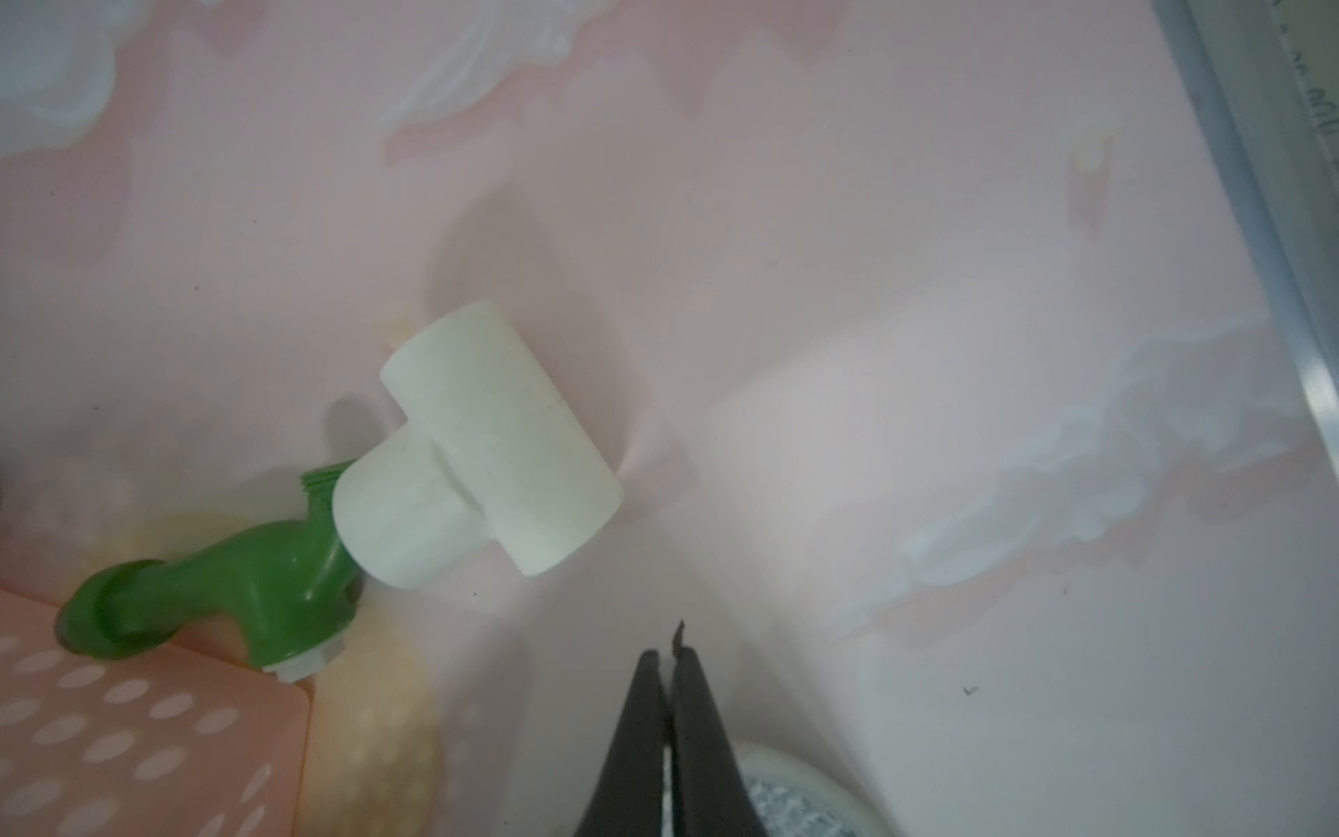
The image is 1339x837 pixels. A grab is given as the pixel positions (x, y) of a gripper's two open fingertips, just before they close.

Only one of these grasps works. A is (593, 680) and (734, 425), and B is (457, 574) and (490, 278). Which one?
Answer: B

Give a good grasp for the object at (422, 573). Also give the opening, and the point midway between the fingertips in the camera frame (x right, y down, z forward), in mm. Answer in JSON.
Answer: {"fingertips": [[424, 319], [558, 581]], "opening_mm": 83, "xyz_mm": [-51, 11, 141]}

